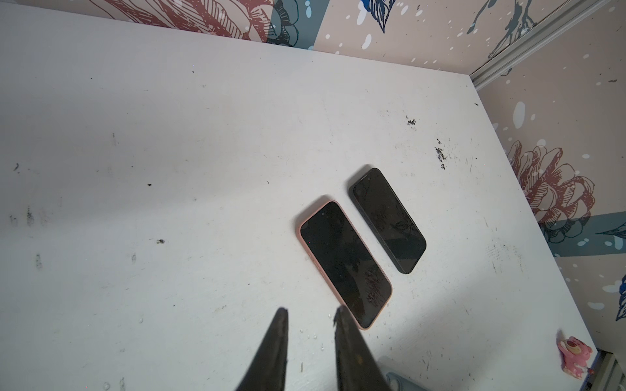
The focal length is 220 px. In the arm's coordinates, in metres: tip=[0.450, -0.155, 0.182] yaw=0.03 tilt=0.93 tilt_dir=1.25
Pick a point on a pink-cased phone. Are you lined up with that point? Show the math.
Pink-cased phone: at (298, 228)
Going straight down, the gripper lands at: (245, 299)
Error right in the picture ≈ 0.055 m
Error up in the picture ≈ 0.074 m
Picture right, in the arm's axes = (cos(yaw), sin(yaw)) = (cos(0.03), sin(0.03)) = (1.000, 0.030)
Picture up, in the arm's axes = (-sin(yaw), cos(yaw)) = (-0.030, 1.000)
Move = error right × picture right + error up × picture up = 0.055 × (1.000, 0.030) + 0.074 × (-0.030, 1.000) = (0.053, 0.076) m
Target = tip + move = (0.450, -0.155) + (0.053, 0.076) = (0.503, -0.079) m
Distance to move = √(0.053² + 0.076²) = 0.093 m
Lined up (within 0.02 m)? 0.093 ≥ 0.02, so no
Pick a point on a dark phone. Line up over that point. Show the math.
Dark phone: at (340, 253)
Going straight down, the gripper lands at: (245, 299)
Error right in the picture ≈ 0.114 m
Error up in the picture ≈ 0.049 m
Picture right, in the arm's axes = (cos(yaw), sin(yaw)) = (cos(0.03), sin(0.03)) = (1.000, 0.030)
Picture up, in the arm's axes = (-sin(yaw), cos(yaw)) = (-0.030, 1.000)
Move = error right × picture right + error up × picture up = 0.114 × (1.000, 0.030) + 0.049 × (-0.030, 1.000) = (0.113, 0.052) m
Target = tip + move = (0.450, -0.155) + (0.113, 0.052) = (0.563, -0.103) m
Distance to move = √(0.113² + 0.052²) = 0.124 m
Lined up already (within 0.02 m)? 0.124 ≥ 0.02, so no
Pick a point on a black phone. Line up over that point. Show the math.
Black phone: at (390, 222)
Going straight down, the gripper lands at: (245, 299)
Error right in the picture ≈ 0.205 m
Error up in the picture ≈ 0.096 m
Picture right, in the arm's axes = (cos(yaw), sin(yaw)) = (cos(0.03), sin(0.03)) = (1.000, 0.030)
Picture up, in the arm's axes = (-sin(yaw), cos(yaw)) = (-0.030, 1.000)
Move = error right × picture right + error up × picture up = 0.205 × (1.000, 0.030) + 0.096 × (-0.030, 1.000) = (0.202, 0.102) m
Target = tip + move = (0.450, -0.155) + (0.202, 0.102) = (0.652, -0.053) m
Distance to move = √(0.202² + 0.102²) = 0.226 m
Lined up already (within 0.02 m)? 0.226 ≥ 0.02, so no
